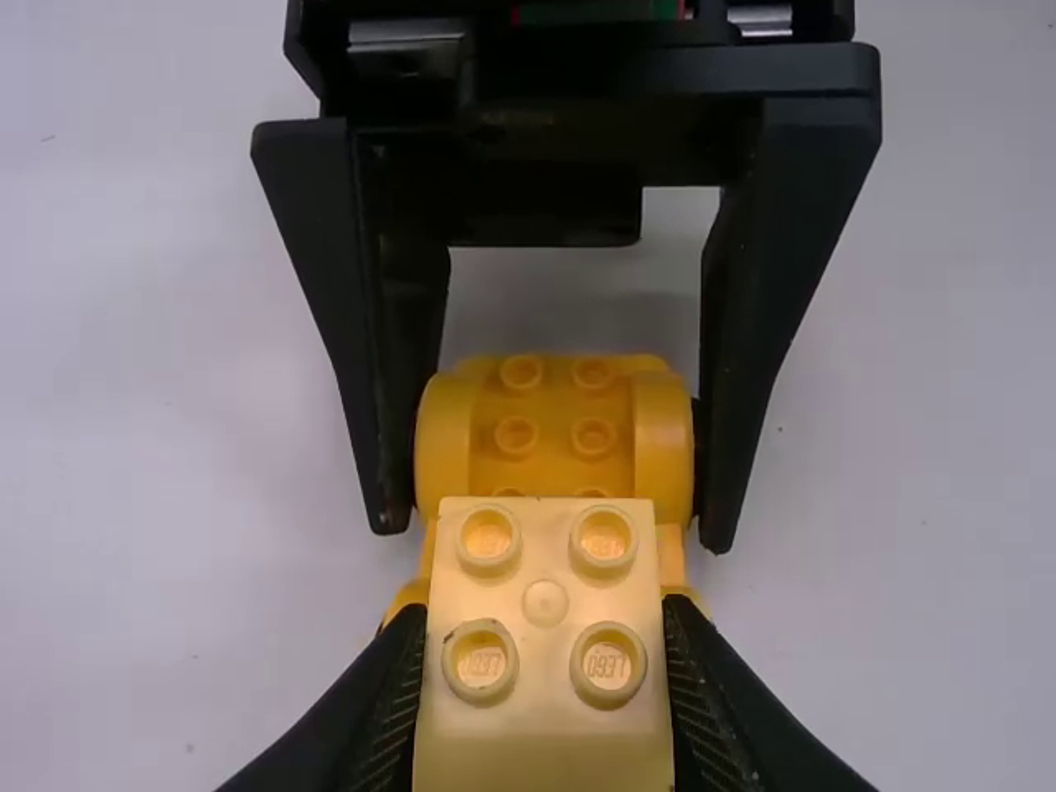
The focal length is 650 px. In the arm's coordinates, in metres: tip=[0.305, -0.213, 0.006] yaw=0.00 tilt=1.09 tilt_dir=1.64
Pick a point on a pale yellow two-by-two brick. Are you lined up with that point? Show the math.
Pale yellow two-by-two brick: pixel (545, 599)
Spot straight below the gripper: (545, 636)
Gap right in the image ≈ 0.002 m
Gap up in the image ≈ 0.001 m
Image right, in the arm's axes = (cos(yaw), sin(yaw)) = (cos(0.00), sin(0.00)) = (1.000, 0.000)
Image up, in the arm's axes = (-sin(yaw), cos(yaw)) = (0.000, 1.000)
Move = gap right · image right + gap up · image up = 0.002 · (1.000, 0.000) + 0.001 · (0.000, 1.000) = (0.002, 0.001) m
Target = tip + move = (0.305, -0.213) + (0.002, 0.001) = (0.307, -0.212) m
Length of the move = √(0.002² + 0.001²) = 0.002 m
Lined up (within 0.02 m)? 0.002 < 0.02, so yes
